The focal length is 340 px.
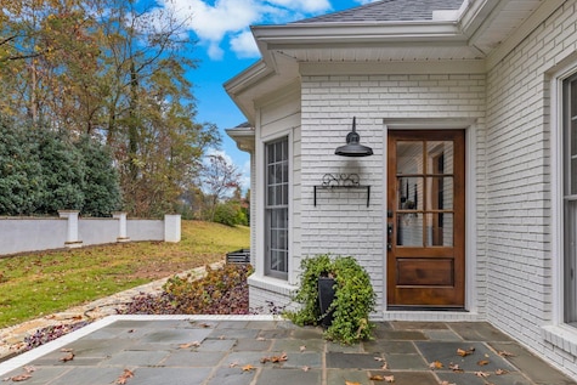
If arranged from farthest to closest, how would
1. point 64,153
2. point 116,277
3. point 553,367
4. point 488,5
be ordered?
point 64,153, point 116,277, point 488,5, point 553,367

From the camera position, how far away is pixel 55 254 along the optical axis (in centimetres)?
1015

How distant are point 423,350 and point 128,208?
51.5 feet

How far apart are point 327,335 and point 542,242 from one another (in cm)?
197

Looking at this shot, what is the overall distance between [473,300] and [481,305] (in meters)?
0.10

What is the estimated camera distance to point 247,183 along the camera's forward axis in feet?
85.3

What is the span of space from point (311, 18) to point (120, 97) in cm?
1421

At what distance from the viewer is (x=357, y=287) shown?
9.97 ft

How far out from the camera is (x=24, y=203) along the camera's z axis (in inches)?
426

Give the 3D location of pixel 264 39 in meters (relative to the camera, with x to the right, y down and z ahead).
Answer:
(-0.23, -1.51, 3.53)

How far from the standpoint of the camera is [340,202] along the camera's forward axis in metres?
3.71

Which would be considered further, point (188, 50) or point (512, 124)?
point (188, 50)

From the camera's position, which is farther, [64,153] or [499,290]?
[64,153]

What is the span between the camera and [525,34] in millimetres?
2948

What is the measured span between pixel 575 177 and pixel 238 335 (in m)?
3.12

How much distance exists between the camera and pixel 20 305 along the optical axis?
16.5 feet

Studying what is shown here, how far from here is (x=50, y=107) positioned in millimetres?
13871

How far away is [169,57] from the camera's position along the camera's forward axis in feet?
52.2

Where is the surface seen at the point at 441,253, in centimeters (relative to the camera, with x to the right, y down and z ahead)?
(169, 68, 359)

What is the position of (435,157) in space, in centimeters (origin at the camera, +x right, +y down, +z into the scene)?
(166, -38, 375)

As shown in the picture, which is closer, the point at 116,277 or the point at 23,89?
the point at 116,277

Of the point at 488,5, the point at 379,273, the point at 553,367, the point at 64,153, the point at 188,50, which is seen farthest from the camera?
the point at 188,50

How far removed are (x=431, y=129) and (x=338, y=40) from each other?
139 cm
